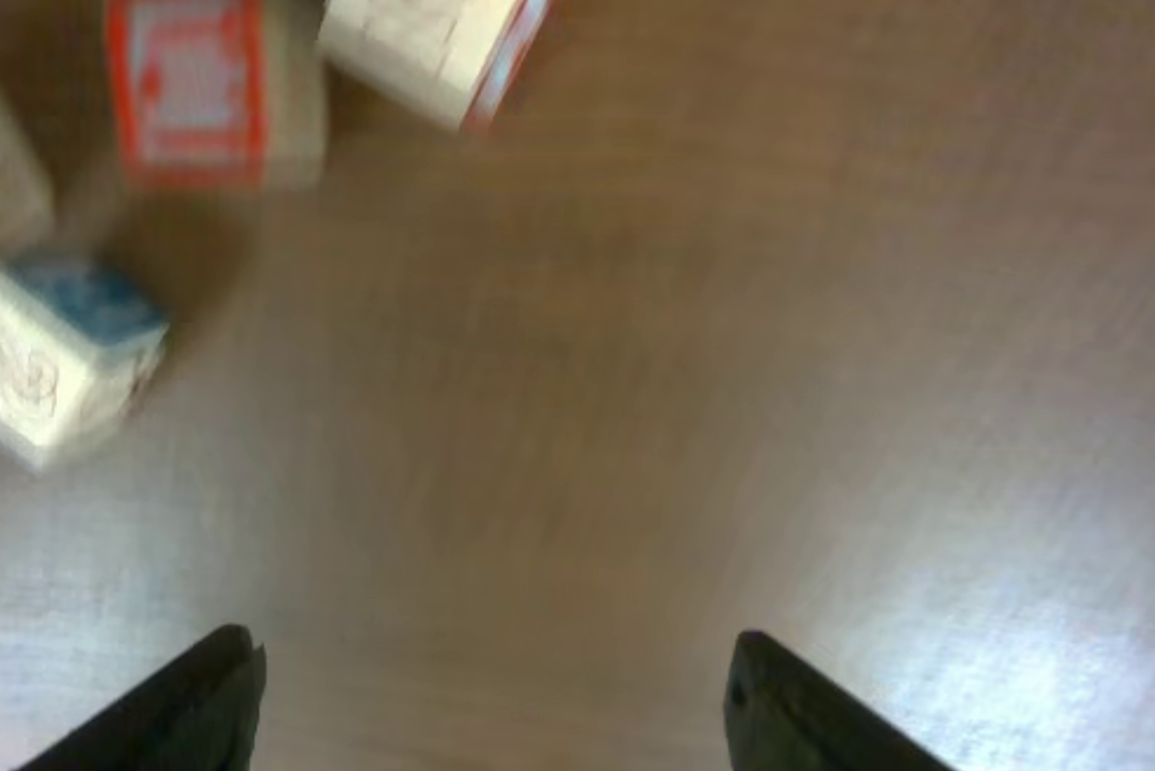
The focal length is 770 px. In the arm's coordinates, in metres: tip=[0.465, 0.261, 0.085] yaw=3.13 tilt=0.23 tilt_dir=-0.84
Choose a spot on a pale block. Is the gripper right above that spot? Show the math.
Pale block: at (57, 343)
Where the gripper would land: (548, 436)
Gap right in the picture ≈ -0.101 m
Gap up in the picture ≈ 0.025 m
Picture right, in the arm's axes = (cos(yaw), sin(yaw)) = (cos(3.13), sin(3.13)) = (-1.000, 0.012)
Picture up, in the arm's axes = (-sin(yaw), cos(yaw)) = (-0.012, -1.000)
Move = gap right × picture right + gap up × picture up = -0.101 × (-1.000, 0.012) + 0.025 × (-0.012, -1.000) = (0.101, -0.026) m
New position = tip + move = (0.465, 0.261) + (0.101, -0.026) = (0.566, 0.235) m
Distance to move = √(0.101² + (-0.026)²) = 0.104 m
Lined up (within 0.02 m)? 0.104 ≥ 0.02, so no
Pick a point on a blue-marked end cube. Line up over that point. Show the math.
Blue-marked end cube: at (83, 291)
Where the gripper would land: (548, 436)
Gap right in the picture ≈ -0.104 m
Gap up in the picture ≈ 0.034 m
Picture right, in the arm's axes = (cos(yaw), sin(yaw)) = (cos(3.13), sin(3.13)) = (-1.000, 0.012)
Picture up, in the arm's axes = (-sin(yaw), cos(yaw)) = (-0.012, -1.000)
Move = gap right × picture right + gap up × picture up = -0.104 × (-1.000, 0.012) + 0.034 × (-0.012, -1.000) = (0.104, -0.035) m
New position = tip + move = (0.465, 0.261) + (0.104, -0.035) = (0.569, 0.226) m
Distance to move = √(0.104² + (-0.035)²) = 0.110 m
Already lined up (within 0.02 m)? 0.110 ≥ 0.02, so no
